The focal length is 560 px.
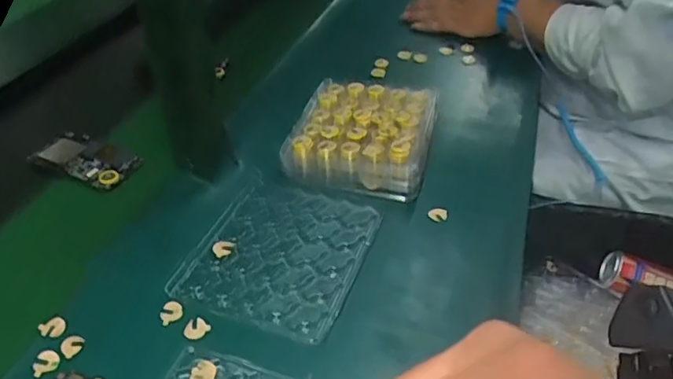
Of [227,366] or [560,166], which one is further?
[560,166]

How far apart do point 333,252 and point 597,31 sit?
47.3cm

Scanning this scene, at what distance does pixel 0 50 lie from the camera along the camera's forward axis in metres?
1.262

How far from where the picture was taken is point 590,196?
0.831m

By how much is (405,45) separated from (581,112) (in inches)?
11.56

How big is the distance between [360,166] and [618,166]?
0.479 meters

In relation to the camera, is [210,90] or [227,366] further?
[210,90]

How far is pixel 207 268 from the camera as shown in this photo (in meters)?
0.495

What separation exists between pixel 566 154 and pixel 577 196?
6.6 cm

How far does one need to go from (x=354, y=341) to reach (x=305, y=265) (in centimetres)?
9.1

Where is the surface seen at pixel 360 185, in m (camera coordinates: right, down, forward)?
(0.025, -0.004, 0.580)

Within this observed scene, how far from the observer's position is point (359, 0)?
0.911 meters

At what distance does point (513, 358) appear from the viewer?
191 millimetres

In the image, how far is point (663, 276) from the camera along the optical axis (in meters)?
0.752

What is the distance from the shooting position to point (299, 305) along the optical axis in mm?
466

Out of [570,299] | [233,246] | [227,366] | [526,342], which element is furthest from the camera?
[570,299]

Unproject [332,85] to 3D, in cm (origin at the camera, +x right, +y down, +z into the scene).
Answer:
(-0.4, -12.5, 67.5)

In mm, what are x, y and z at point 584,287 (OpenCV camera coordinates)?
(346, 136, 782)

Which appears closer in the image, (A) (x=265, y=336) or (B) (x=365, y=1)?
(A) (x=265, y=336)

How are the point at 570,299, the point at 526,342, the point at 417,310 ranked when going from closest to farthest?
the point at 526,342, the point at 417,310, the point at 570,299

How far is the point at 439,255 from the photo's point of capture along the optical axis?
20.53 inches

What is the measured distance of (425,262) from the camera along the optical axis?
1.680 ft

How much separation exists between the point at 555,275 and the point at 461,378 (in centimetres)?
67.3
